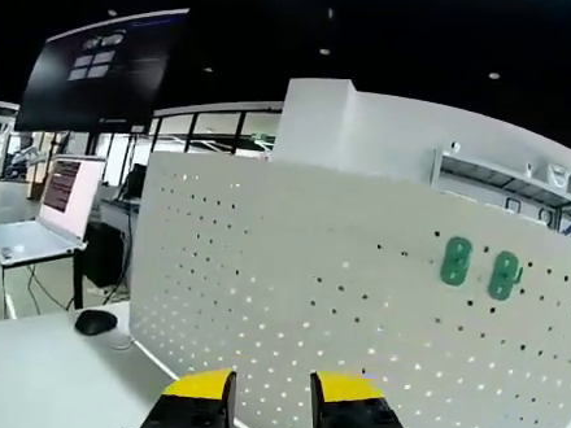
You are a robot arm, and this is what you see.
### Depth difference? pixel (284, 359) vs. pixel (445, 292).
69 mm.

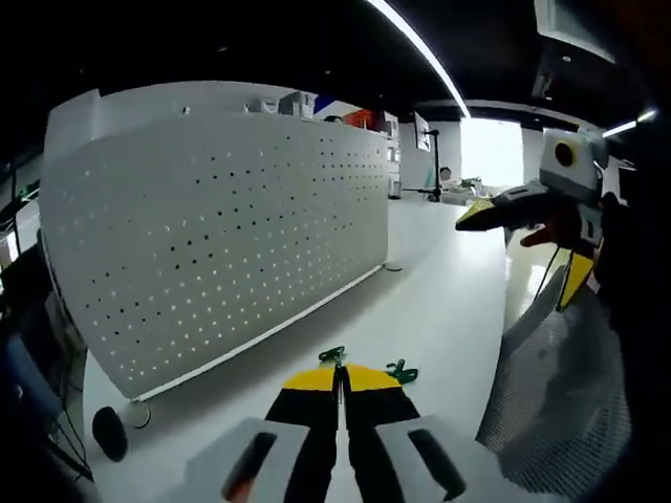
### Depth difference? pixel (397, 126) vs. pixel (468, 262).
3781 mm.

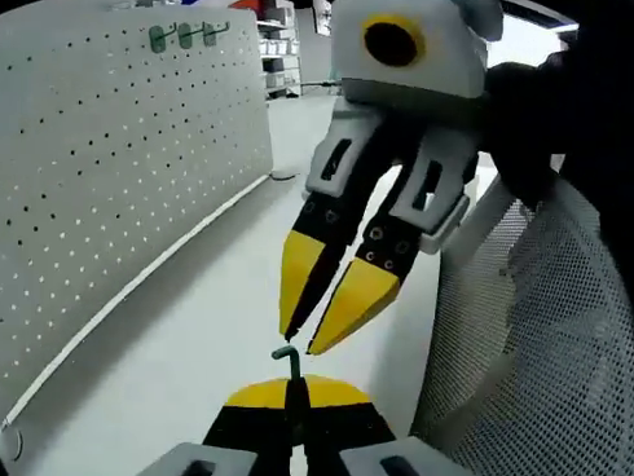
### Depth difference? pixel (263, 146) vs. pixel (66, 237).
328 mm.

